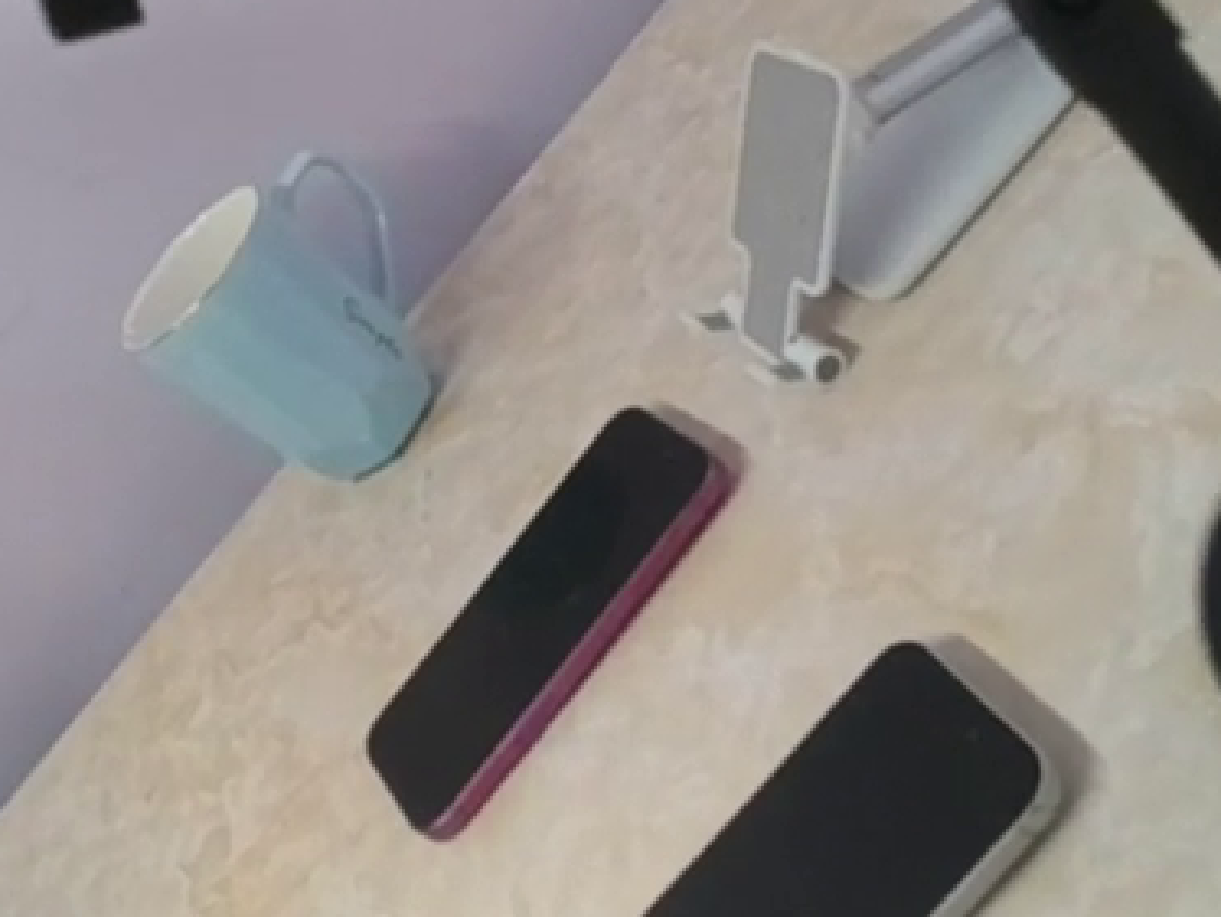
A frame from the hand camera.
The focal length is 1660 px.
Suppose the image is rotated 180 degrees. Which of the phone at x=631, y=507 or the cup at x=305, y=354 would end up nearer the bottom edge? the cup
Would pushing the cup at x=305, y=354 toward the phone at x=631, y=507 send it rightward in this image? yes
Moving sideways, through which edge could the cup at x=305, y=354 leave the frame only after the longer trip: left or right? right
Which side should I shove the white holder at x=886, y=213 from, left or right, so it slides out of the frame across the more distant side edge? right
